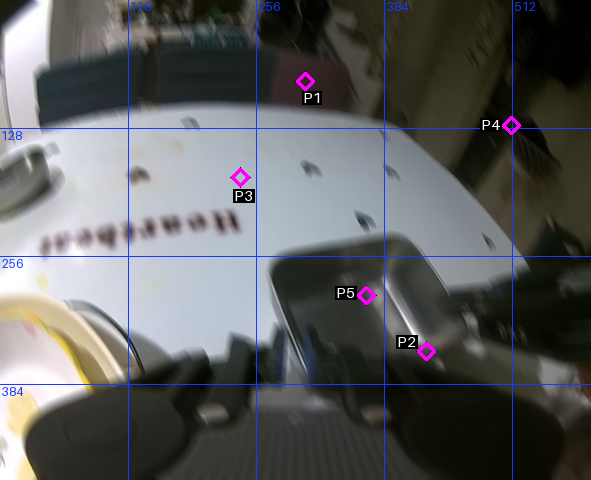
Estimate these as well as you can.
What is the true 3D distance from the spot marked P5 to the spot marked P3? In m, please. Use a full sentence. The distance from the spot marked P5 to the spot marked P3 is 0.20 metres.
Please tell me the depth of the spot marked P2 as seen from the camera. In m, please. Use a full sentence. The spot marked P2 is at a depth of 0.21 metres.
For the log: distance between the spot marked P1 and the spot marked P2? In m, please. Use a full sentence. distance from the spot marked P1 to the spot marked P2 is roughly 1.88 metres
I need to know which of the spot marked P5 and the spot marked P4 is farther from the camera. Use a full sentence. For the spot marked P5 versus the spot marked P4, the deeper object is the spot marked P4.
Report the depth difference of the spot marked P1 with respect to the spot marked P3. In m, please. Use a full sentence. Behind the spot marked P3, at a greater camera distance, sits the spot marked P1, by 1.21 metres.
